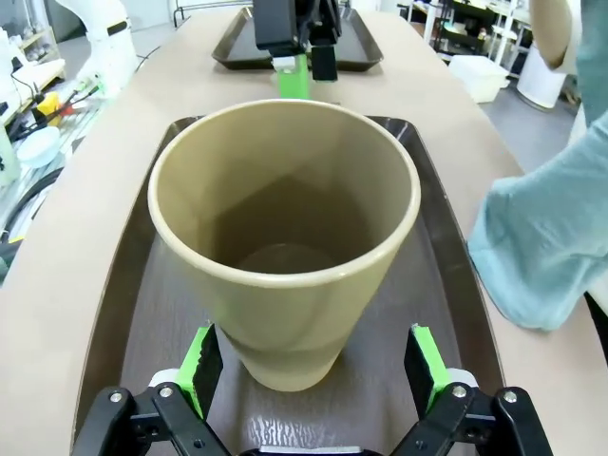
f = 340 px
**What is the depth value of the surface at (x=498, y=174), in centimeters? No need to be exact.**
36 centimeters

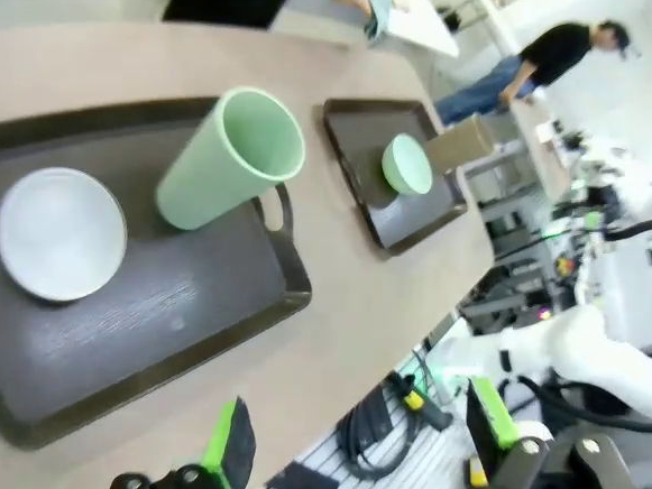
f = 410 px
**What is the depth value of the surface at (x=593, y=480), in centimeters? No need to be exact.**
7 centimeters

